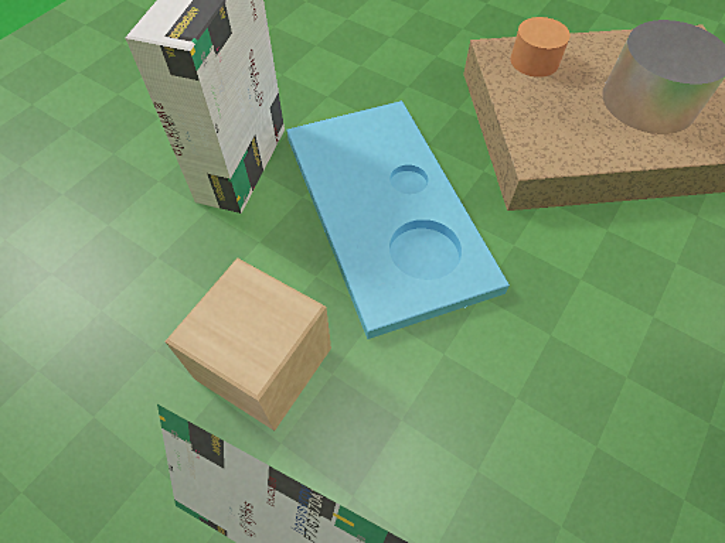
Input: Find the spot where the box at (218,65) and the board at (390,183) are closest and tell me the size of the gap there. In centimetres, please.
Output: 0.5
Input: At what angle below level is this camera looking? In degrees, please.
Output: 59
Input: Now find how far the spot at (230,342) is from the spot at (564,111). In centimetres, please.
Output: 22.9
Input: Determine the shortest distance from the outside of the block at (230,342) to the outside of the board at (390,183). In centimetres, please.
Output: 1.8
